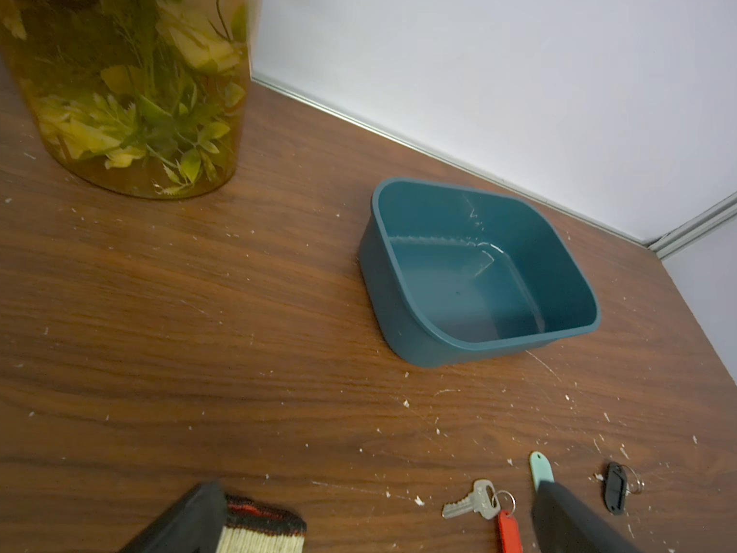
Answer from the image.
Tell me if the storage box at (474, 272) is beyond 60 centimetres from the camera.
no
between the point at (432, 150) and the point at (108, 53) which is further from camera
the point at (432, 150)
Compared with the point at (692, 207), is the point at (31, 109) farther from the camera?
no
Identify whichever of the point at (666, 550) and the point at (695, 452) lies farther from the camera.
the point at (695, 452)
